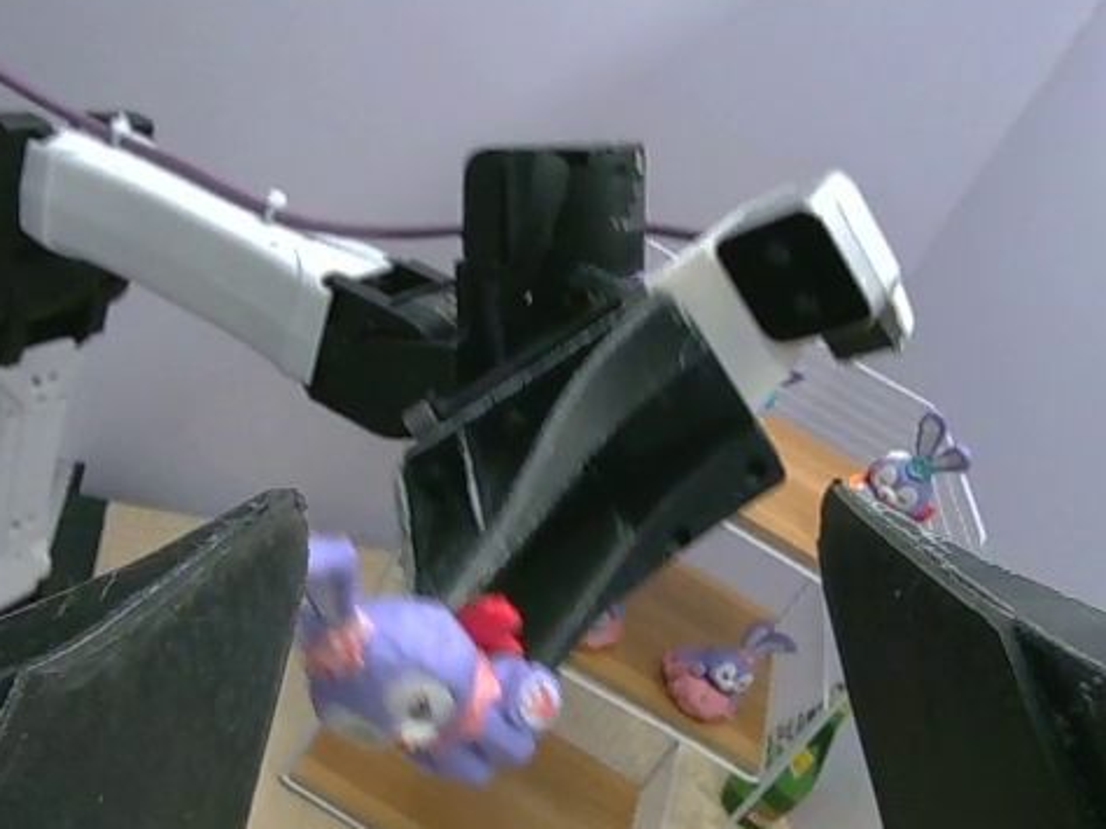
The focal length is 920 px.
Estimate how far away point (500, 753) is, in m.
0.20
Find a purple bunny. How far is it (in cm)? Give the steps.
Position in the image: (407, 673)
Endpoints: (389, 744), (443, 605)
Span in the image = sqrt((443 - 389)**2 + (744 - 605)**2) = 149 px
True span ~ 3.0 cm
Depth = focal length * true span / span in the image = 920 * 3.0 / 149 = 18.5 cm
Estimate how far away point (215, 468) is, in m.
0.94
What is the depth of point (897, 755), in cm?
11.4
